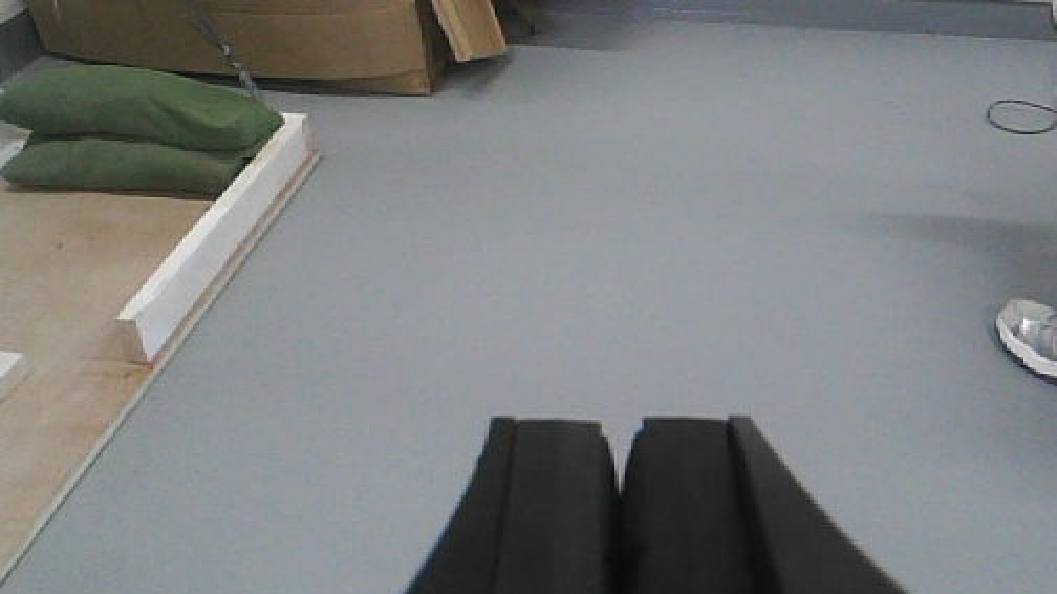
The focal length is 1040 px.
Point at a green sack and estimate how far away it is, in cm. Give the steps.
Position in the image: (133, 103)
Endpoints: (132, 137), (139, 70)
Span in pixels = sqrt((139 - 132)^2 + (137 - 70)^2) = 67 px
Actual span: about 12.4 cm
Depth = focal length * actual span / span in pixels = 1040 * 12.4 / 67 = 192.5 cm
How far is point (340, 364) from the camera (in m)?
1.546
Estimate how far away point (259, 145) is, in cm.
191.2
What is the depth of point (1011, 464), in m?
1.403
